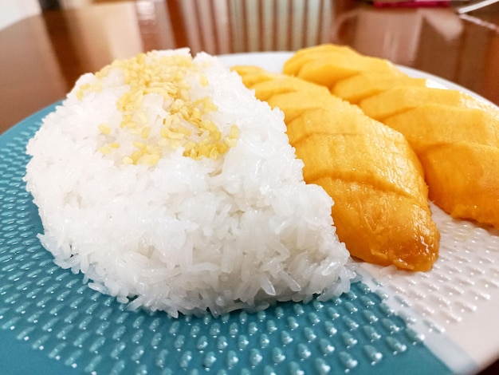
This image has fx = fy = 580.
Tell me which of the point at (x=447, y=111) and the thai dessert seen at (x=180, y=191) sits nearer to the lens. Reply in plain English.

Of the thai dessert seen at (x=180, y=191) and the point at (x=447, y=111), the one nearer the lens is the thai dessert seen at (x=180, y=191).

What's the distance from my viewpoint to the yellow mango slice seen at (x=361, y=175)? Reply in plain English.

The yellow mango slice seen at (x=361, y=175) lies at roughly 7.1 inches from the camera.

Compute the depth of the point at (x=269, y=311) in camera coordinates. Reply in plain English.

Along the camera's viewing axis, the point at (x=269, y=311) is 6.4 inches out.

